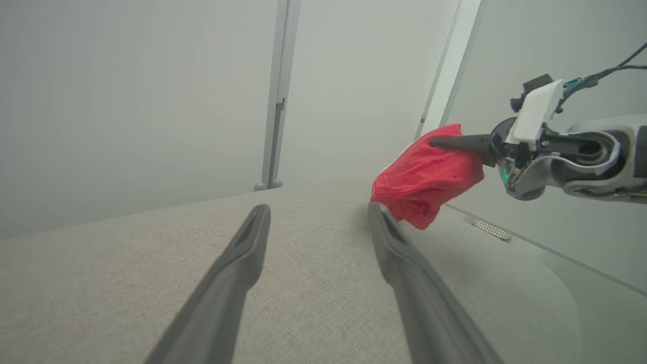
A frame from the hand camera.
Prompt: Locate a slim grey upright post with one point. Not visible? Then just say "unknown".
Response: [276, 101]

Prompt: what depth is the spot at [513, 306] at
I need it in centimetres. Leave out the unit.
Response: 28.3

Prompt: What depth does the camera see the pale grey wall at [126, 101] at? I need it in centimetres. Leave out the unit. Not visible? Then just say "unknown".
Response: 48.0

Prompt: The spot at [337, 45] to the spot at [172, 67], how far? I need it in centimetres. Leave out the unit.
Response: 49.7

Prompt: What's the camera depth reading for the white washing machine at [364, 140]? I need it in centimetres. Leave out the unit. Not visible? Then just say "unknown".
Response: unknown

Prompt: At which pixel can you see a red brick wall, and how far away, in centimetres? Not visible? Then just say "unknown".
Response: unknown

